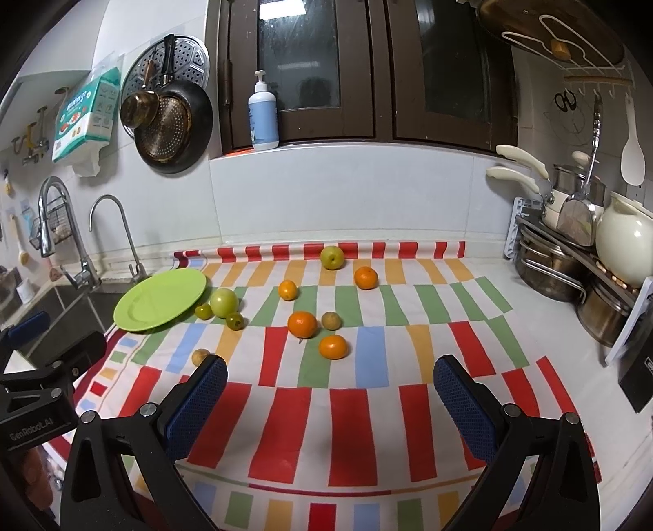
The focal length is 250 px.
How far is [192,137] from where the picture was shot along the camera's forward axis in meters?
0.406

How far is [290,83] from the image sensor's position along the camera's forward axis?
0.442 meters

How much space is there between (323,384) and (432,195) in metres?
0.446

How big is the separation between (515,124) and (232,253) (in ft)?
2.670

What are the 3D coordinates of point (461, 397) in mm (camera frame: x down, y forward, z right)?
(43, 77, 49)

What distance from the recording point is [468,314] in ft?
1.213

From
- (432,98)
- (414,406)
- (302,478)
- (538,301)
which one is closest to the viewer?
(302,478)

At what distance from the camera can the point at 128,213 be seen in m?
0.527

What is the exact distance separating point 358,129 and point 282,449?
1.954ft

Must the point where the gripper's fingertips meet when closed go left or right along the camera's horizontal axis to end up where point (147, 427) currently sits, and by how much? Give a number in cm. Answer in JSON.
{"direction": "left", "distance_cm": 5.6}

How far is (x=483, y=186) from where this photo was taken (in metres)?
0.477

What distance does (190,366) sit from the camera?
0.298m

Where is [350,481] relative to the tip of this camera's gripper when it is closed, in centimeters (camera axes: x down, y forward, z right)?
(14.5, 4.5, 1.8)

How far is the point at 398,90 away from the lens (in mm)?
435

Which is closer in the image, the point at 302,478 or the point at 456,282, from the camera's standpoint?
the point at 302,478

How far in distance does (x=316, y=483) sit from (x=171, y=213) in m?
0.638

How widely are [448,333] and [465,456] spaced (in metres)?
0.192

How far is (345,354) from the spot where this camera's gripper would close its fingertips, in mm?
200

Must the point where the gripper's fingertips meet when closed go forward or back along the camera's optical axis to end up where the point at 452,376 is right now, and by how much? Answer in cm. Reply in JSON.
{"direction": "back", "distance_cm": 4.3}

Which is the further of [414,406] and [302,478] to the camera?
[414,406]

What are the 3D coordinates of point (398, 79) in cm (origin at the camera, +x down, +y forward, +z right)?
(-45.7, 41.9, 15.7)

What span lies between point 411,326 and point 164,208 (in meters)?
0.625

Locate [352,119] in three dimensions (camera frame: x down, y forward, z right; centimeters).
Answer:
(-36.4, 48.2, 5.1)

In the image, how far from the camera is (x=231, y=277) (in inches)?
20.05

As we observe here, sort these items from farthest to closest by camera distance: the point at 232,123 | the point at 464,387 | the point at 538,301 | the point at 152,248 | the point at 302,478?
the point at 152,248 → the point at 232,123 → the point at 538,301 → the point at 302,478 → the point at 464,387

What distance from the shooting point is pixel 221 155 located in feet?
1.697
